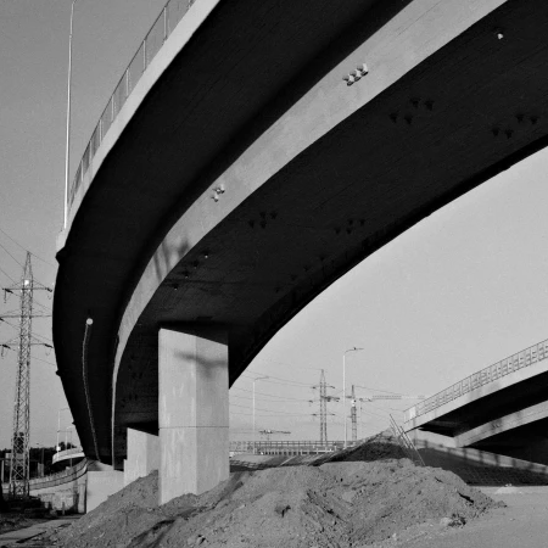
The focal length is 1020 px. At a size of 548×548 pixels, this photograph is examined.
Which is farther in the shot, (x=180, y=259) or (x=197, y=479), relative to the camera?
(x=197, y=479)

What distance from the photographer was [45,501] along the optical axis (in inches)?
3173

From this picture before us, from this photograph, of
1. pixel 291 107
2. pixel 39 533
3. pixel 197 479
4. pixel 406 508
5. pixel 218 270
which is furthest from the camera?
pixel 39 533

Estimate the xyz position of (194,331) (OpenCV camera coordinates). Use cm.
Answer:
(-265, 192, 3420)

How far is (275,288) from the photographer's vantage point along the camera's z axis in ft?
99.8

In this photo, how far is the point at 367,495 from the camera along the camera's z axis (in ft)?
85.4

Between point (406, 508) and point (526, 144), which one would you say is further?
point (406, 508)

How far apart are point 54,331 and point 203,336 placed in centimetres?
728

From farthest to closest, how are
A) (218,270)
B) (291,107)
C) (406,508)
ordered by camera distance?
(218,270)
(406,508)
(291,107)

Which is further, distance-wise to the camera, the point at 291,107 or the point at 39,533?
the point at 39,533

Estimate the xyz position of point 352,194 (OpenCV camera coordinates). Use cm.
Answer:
(168, -171, 2179)

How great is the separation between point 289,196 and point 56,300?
14.5 meters

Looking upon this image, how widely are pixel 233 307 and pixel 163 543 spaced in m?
8.69

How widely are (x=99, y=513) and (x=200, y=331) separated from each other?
11.9 metres

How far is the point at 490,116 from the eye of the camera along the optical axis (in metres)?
17.9

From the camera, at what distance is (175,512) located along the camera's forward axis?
100 feet

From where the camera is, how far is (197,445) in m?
33.2

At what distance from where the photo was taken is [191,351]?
34.0 meters

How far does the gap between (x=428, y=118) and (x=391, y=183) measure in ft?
12.0

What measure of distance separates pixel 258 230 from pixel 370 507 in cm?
720

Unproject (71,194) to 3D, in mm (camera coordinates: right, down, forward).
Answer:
(-5676, -2237, 28795)

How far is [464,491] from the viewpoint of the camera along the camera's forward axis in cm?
2598

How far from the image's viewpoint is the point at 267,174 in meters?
20.3
